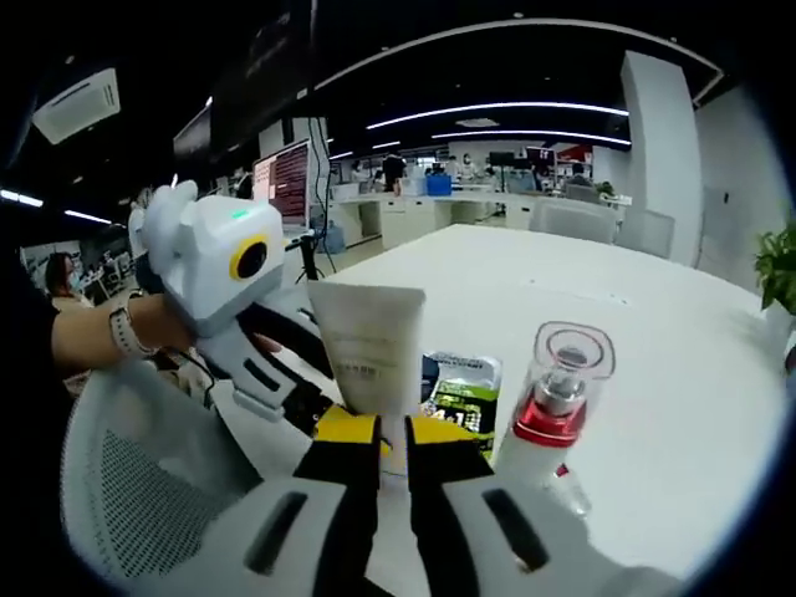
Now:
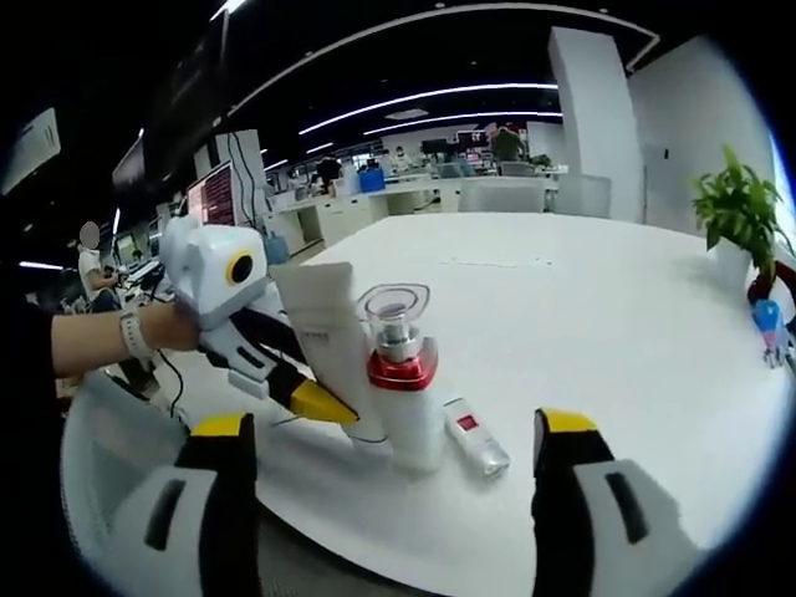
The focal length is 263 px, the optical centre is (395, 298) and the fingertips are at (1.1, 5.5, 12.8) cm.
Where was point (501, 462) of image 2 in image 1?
[585, 511]
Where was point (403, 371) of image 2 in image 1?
[557, 427]
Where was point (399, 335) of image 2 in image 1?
[569, 388]
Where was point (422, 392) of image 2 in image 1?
[564, 449]
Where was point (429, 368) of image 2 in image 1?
[579, 424]
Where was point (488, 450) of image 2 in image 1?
[576, 499]
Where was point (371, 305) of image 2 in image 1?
[552, 343]
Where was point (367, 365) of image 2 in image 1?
[516, 411]
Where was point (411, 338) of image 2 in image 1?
[577, 394]
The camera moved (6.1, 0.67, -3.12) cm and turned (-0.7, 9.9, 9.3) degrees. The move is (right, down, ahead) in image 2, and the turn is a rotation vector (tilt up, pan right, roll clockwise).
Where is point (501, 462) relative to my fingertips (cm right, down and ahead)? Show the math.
Match in image 1: (585, 511)
Lens distortion: too large to triangulate
Depth by eye ≈ 16.1 cm
Right of the camera ≈ 8.2 cm
Down from the camera ≈ 12.6 cm
Offset = (right, down, depth) - fingertips = (8.2, 12.6, 16.1) - (1.1, 5.5, 12.8) = (7.1, 7.1, 3.3) cm
Between the fingers? no
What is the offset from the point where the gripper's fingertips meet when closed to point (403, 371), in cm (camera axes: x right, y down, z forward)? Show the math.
Match in image 1: (557, 427)
Lens distortion: too large to triangulate
Depth by eye ≈ 13.7 cm
Right of the camera = (x - centre x) × depth / focal length = (403 - 395) × 13.7 / 263 = 0.4 cm
Down from the camera = (y - centre y) × depth / focal length = (371 - 298) × 13.7 / 263 = 3.8 cm
Offset = (right, down, depth) - fingertips = (0.4, 3.8, 13.7) - (1.1, 5.5, 12.8) = (-0.7, -1.7, 0.9) cm
Between the fingers? maybe
